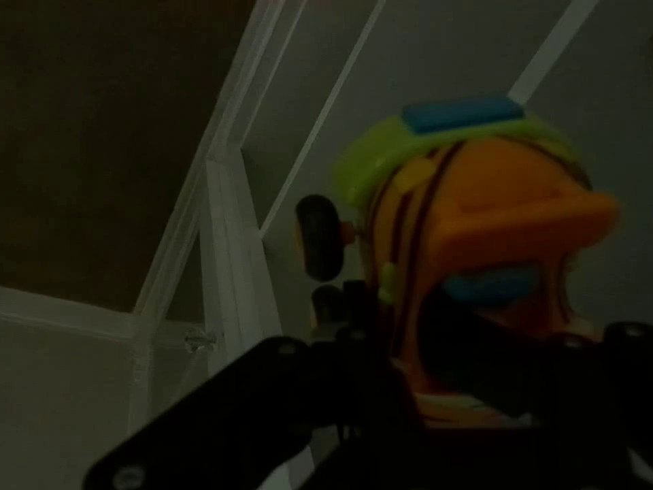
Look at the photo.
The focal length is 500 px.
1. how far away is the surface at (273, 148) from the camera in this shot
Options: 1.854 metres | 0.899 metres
0.899 metres
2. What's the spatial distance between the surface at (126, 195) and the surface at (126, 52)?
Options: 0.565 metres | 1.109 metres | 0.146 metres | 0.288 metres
0.288 metres
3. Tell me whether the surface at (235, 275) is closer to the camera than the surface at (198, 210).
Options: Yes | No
Yes
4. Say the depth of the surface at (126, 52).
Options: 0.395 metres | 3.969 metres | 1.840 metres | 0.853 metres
0.853 metres
